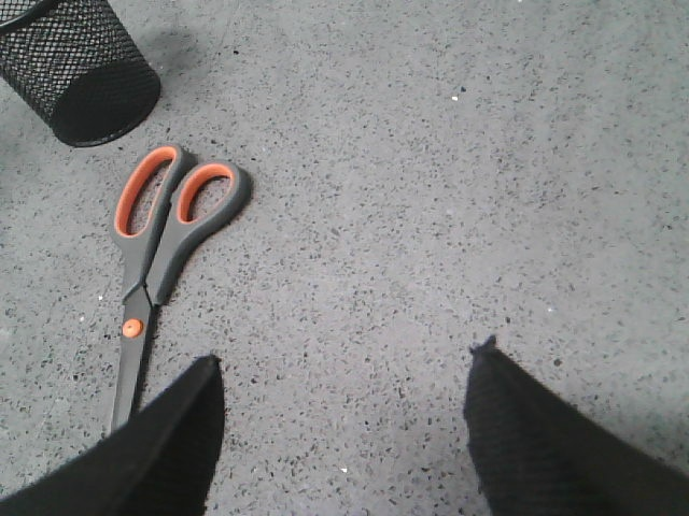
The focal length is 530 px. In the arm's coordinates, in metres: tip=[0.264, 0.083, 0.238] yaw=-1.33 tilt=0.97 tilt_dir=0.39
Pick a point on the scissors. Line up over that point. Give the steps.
Scissors: at (156, 252)
Where the gripper would land: (420, 486)
Gap right in the image ≈ -0.132 m
Gap up in the image ≈ 0.127 m
Image right, in the arm's axes = (cos(yaw), sin(yaw)) = (cos(-1.33), sin(-1.33)) = (0.238, -0.971)
Image up, in the arm's axes = (-sin(yaw), cos(yaw)) = (0.971, 0.238)
Move = gap right × image right + gap up × image up = -0.132 × (0.238, -0.971) + 0.127 × (0.971, 0.238) = (0.092, 0.158) m
Target = tip + move = (0.264, 0.083) + (0.092, 0.158) = (0.356, 0.241) m
Length of the move = √(0.092² + 0.158²) = 0.183 m
Already lined up (within 0.02 m)? 0.183 ≥ 0.02, so no
